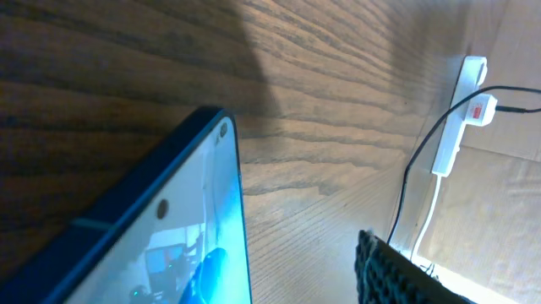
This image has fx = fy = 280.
**What side-to-side motion aligns the claw with the phone? In centimetres, please.**
left by 2.7 cm

